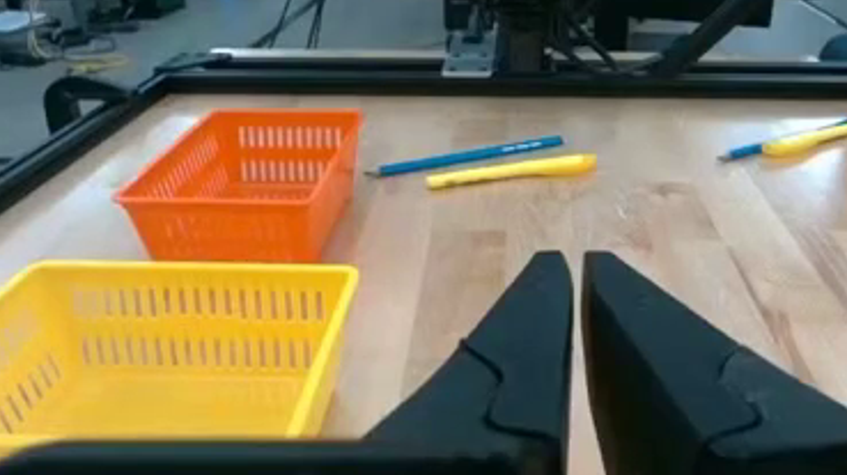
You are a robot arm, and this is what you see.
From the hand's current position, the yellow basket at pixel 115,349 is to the left.
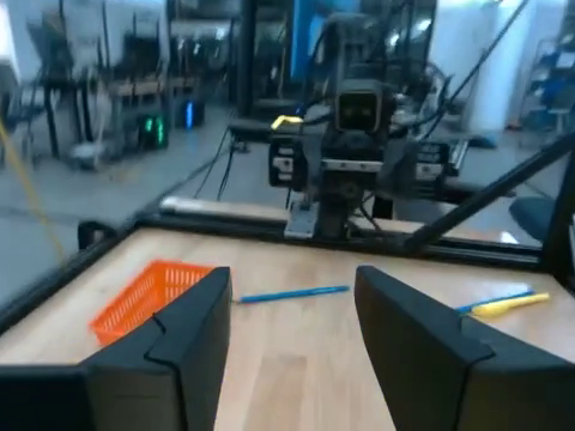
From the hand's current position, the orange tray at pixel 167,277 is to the left.
